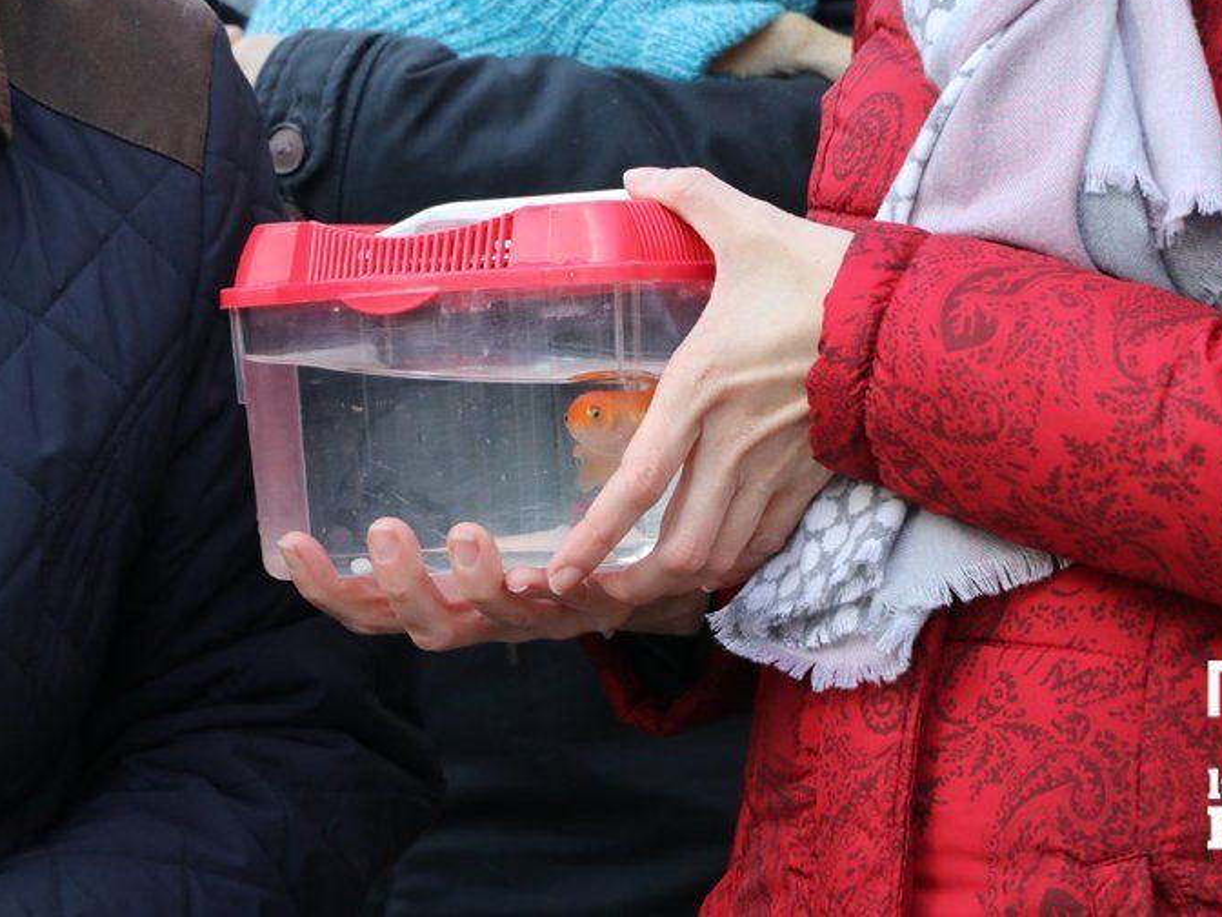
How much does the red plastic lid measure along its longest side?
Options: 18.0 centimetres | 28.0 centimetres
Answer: 18.0 centimetres
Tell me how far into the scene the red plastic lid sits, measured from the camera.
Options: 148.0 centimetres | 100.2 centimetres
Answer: 100.2 centimetres
